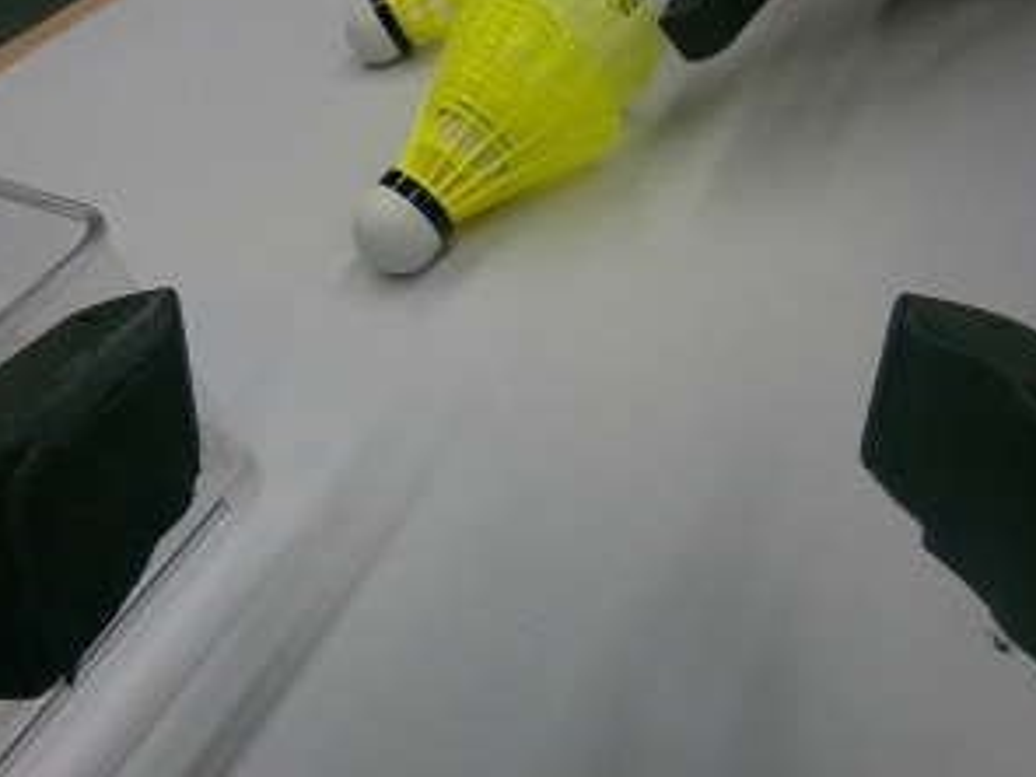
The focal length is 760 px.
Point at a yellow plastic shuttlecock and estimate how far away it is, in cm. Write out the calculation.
Position in the image: (554, 36)
Edge pixels: (434, 78), (583, 161)
Size in the image = sqrt((583 - 434)^2 + (161 - 78)^2) = 171 px
Actual size ≈ 5.2 cm
Distance = focal length * actual size / size in the image = 760 * 5.2 / 171 = 23.1 cm
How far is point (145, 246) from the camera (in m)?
0.27
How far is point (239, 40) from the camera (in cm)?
37.5
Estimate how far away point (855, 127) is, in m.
0.24
